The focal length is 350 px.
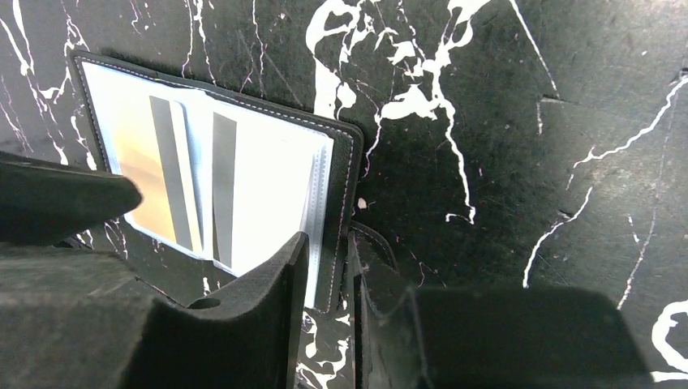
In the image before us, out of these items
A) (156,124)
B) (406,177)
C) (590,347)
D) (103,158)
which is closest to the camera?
(590,347)

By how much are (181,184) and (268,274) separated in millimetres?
111

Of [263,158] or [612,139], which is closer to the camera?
[612,139]

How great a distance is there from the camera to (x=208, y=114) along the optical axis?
15.6 cm

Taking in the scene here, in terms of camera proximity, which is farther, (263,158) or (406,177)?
(263,158)

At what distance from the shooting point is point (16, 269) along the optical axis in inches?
4.14

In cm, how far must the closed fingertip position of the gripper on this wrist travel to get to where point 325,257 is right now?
1.5

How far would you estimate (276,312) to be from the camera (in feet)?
0.282

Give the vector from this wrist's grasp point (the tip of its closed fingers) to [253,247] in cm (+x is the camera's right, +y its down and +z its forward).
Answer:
(-3.9, 0.8, 3.0)

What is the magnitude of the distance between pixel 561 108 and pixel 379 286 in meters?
0.072

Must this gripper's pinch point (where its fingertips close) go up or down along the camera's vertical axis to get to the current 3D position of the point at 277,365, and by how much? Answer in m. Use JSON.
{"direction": "down", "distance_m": 0.025}

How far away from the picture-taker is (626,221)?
4.11 inches

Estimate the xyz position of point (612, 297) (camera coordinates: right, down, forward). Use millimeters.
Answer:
(89, 33, 115)

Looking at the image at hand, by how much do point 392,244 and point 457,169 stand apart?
0.043 m

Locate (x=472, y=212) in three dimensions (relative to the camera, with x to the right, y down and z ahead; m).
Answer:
(0.045, 0.005, 0.125)

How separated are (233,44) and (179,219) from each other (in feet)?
0.345

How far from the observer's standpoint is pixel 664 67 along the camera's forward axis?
86 millimetres

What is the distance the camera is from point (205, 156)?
16.6 centimetres

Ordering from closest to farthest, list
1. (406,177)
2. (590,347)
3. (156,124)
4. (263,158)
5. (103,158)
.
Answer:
(590,347) < (406,177) < (263,158) < (156,124) < (103,158)

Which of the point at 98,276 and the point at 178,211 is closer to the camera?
the point at 98,276

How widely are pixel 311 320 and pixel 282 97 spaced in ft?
0.395

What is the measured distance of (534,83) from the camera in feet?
0.326

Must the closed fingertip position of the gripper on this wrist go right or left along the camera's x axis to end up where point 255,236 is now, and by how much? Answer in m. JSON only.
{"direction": "left", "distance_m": 0.036}

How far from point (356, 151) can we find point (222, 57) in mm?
68

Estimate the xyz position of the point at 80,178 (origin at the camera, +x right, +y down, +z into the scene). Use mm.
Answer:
(-110, -8, 145)

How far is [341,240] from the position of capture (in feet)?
0.501

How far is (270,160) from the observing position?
0.150 m
